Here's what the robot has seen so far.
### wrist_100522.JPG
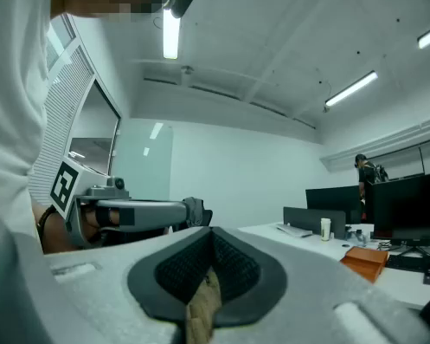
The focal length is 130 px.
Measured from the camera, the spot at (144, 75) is 7.7 ft away.
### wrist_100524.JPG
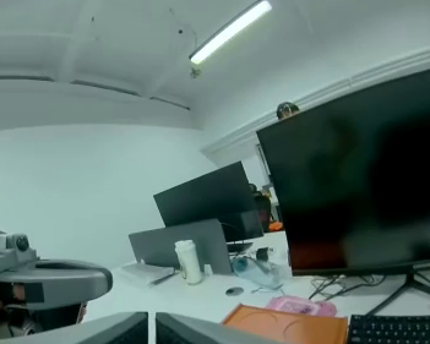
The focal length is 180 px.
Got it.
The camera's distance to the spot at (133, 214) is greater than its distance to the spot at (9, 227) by 4.0 ft.
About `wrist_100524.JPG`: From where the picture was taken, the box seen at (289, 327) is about 1.0 ft away.
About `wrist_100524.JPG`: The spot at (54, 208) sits 4.7 ft from the camera.
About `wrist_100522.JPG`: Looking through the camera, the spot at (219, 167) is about 7.9 ft away.
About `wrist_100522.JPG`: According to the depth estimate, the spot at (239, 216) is 7.8 ft from the camera.
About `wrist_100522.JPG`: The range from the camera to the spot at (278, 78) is 7.5 ft.
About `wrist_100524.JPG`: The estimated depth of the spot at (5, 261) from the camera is 0.3 ft.
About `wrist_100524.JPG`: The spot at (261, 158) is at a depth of 13.0 ft.
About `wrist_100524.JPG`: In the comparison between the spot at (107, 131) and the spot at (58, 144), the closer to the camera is the spot at (58, 144).
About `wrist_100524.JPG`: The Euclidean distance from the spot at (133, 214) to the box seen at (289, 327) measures 7.4 ft.
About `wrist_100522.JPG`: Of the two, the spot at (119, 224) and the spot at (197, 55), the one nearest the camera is the spot at (119, 224).
